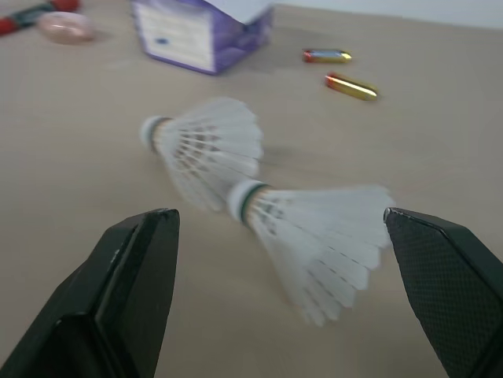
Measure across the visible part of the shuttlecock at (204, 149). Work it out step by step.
Real size ≈ 6.8 cm
Endpoints: (170, 175), (253, 113)
Size in pixels = √((253 − 170)² + (175 − 113)²) = 104 px
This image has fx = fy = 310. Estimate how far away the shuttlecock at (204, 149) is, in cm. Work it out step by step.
Depth = focal length × real size / size in pixels = 310 × 6.8 / 104 = 20.3 cm
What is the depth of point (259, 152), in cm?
20.2
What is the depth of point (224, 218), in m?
0.17
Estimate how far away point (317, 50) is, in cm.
33.7
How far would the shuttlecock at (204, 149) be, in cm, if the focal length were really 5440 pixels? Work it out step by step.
Depth = focal length × real size / size in pixels = 5440 × 6.8 / 104 = 355.7 cm
